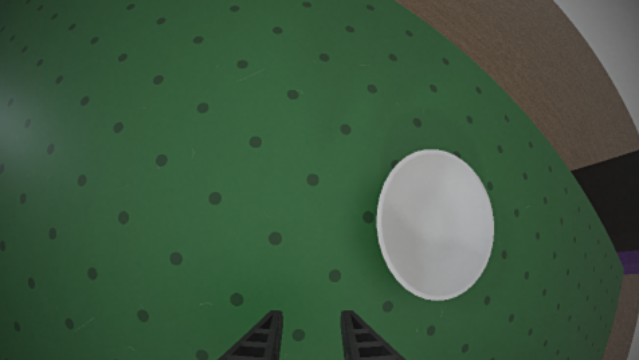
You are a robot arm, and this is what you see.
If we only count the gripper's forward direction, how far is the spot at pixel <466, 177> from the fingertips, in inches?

about 3.7 inches

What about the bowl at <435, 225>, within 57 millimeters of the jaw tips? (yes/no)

no

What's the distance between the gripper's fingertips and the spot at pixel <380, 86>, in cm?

about 17.9 centimeters

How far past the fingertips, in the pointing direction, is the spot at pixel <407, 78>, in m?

about 0.146 meters

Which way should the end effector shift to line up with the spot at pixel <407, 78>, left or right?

right

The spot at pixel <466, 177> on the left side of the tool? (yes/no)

no

